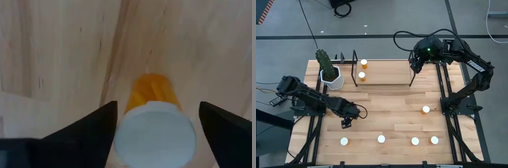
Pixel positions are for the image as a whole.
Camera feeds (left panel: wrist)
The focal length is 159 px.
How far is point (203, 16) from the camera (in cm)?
12.3
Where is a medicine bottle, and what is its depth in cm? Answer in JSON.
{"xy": [154, 130], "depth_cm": 8.1}
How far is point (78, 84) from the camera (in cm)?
14.6
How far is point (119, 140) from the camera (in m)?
0.083
